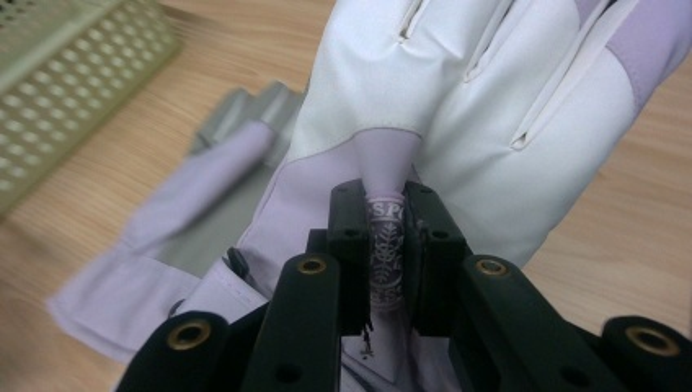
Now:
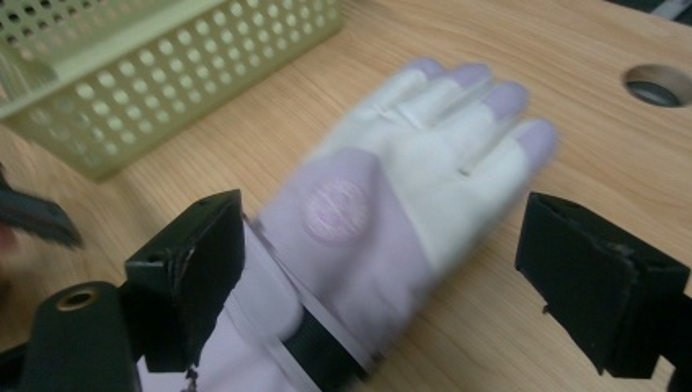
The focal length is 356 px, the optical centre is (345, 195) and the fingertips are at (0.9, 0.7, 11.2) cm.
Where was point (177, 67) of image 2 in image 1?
[32, 114]
